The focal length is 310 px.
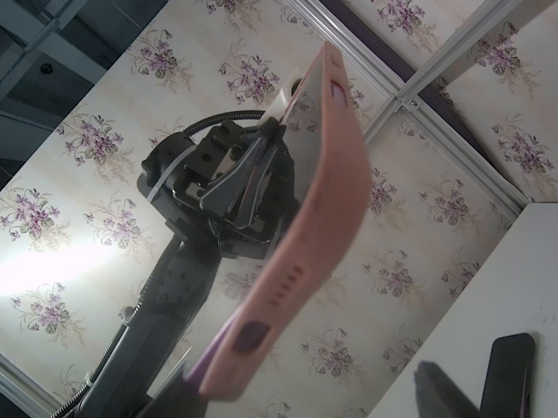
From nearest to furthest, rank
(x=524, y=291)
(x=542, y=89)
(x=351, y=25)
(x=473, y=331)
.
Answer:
(x=542, y=89) < (x=524, y=291) < (x=473, y=331) < (x=351, y=25)

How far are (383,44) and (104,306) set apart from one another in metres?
0.871

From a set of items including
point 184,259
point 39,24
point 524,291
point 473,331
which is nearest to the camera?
point 184,259

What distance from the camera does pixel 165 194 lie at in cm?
30.8

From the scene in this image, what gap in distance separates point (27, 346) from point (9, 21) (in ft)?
6.746

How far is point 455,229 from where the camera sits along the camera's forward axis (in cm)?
74.3

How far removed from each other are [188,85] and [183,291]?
1.778ft

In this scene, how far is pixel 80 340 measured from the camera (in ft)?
2.478

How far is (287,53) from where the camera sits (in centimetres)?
74.2

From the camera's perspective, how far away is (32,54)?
7.354 feet

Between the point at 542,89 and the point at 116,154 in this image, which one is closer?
the point at 542,89

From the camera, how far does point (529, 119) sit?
0.554 meters

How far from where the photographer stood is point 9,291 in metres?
0.752

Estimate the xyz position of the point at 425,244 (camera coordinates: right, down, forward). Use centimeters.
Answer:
(36.9, 8.2, 74.7)

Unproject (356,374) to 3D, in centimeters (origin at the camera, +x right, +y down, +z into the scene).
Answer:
(19.3, 37.6, 75.2)

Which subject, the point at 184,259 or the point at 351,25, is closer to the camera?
the point at 184,259

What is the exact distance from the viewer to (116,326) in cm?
75.5

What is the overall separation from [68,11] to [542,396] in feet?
9.815

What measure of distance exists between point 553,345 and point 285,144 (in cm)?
50.8

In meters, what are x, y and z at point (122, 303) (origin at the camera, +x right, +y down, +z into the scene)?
(-0.356, 0.201, 0.755)

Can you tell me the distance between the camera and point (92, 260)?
0.753m

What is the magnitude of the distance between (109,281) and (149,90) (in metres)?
0.422

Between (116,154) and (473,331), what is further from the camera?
(116,154)
